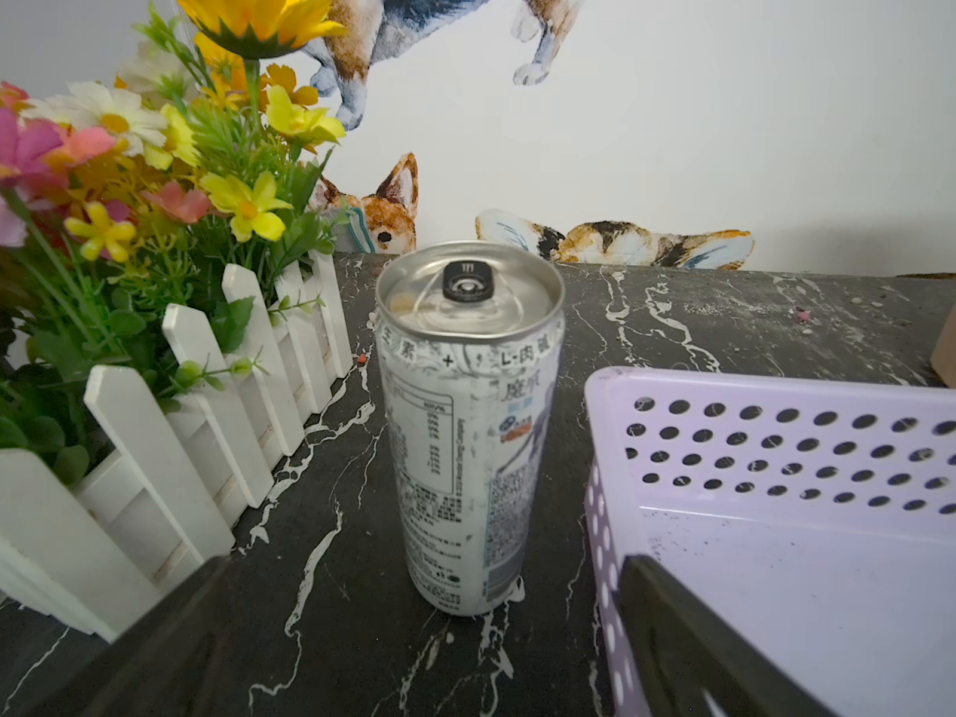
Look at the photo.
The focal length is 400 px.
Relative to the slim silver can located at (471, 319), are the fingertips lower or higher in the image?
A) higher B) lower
B)

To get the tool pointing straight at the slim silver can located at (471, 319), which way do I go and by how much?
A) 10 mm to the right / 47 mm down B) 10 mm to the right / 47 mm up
B)

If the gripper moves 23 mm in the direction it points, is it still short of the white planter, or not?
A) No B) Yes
B)

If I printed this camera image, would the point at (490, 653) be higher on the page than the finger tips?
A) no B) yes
A)

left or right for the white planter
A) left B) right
A)

